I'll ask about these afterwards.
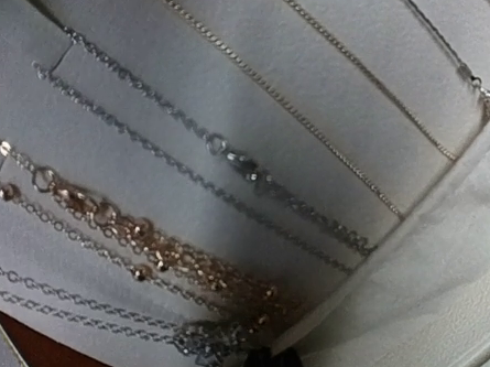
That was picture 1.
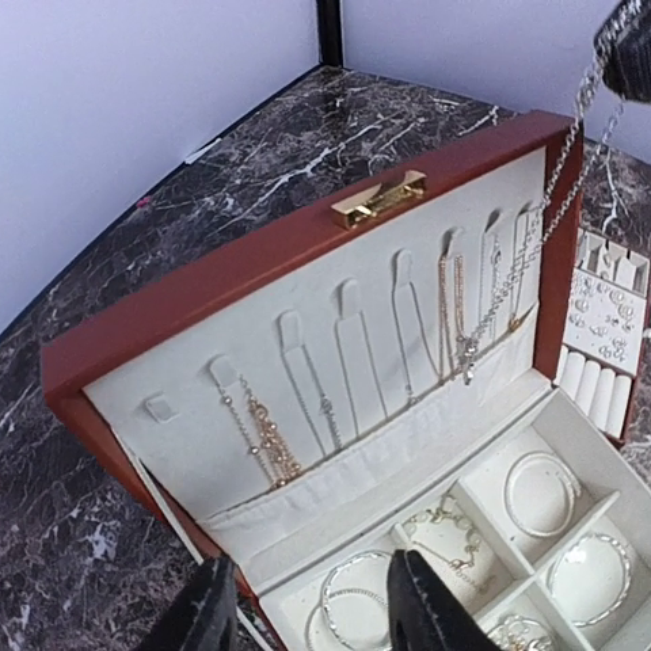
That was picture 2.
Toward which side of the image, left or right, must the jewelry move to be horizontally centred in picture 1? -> Right.
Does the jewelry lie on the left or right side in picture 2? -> Right.
